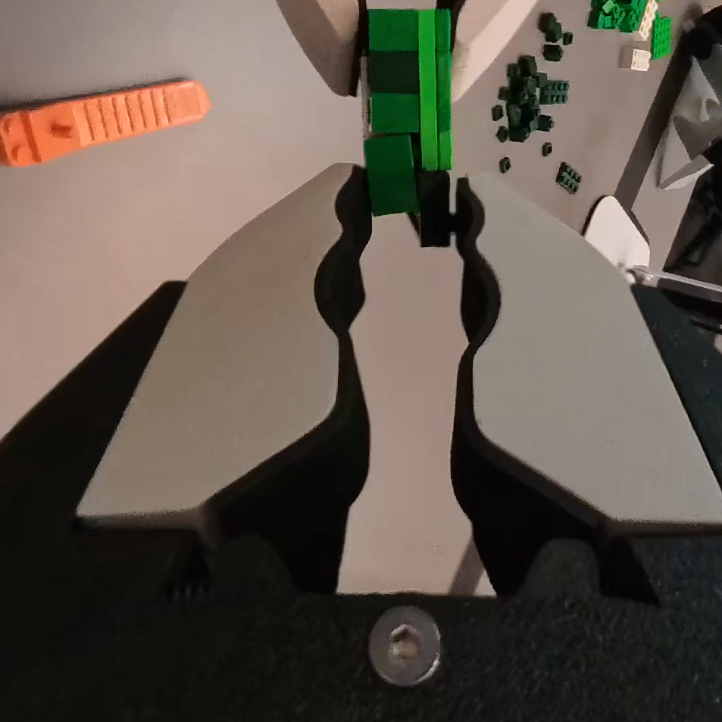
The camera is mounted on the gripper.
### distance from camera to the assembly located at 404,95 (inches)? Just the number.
4.4

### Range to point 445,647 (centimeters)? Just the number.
5.6

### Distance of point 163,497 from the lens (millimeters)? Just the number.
71

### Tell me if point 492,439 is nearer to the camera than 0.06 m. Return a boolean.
False

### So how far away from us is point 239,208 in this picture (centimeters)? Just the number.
25.5

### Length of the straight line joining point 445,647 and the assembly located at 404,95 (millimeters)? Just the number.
95

